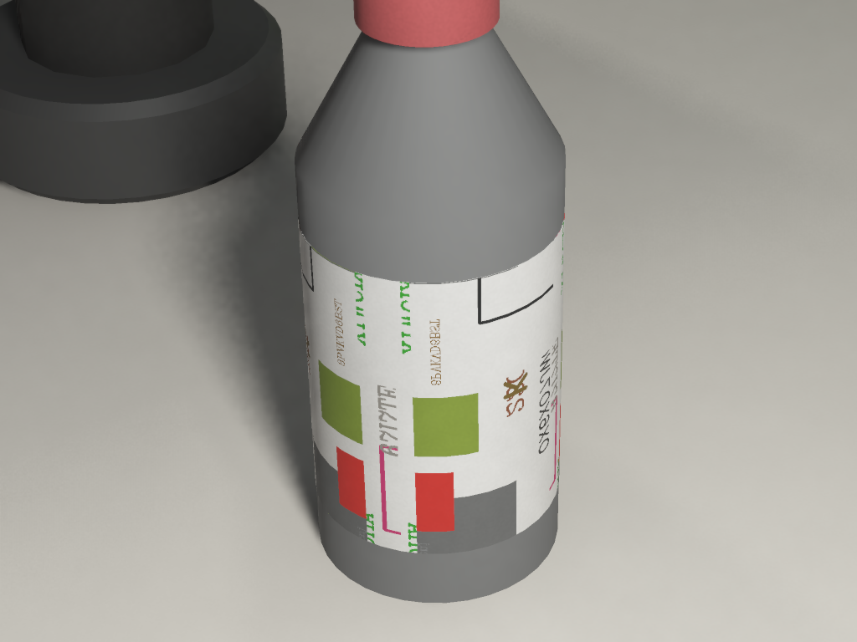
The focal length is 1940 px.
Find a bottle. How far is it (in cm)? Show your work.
Location: (433, 305)
Endpoints: (304, 301), (562, 301)
Apparent size = 562 - 304 = 258 px
Physical size: about 5.7 cm
Depth = focal length * physical size / apparent size = 1940 * 5.7 / 258 = 42.9 cm
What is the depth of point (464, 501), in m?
0.434
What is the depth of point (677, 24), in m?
0.707
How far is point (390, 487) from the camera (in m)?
0.434
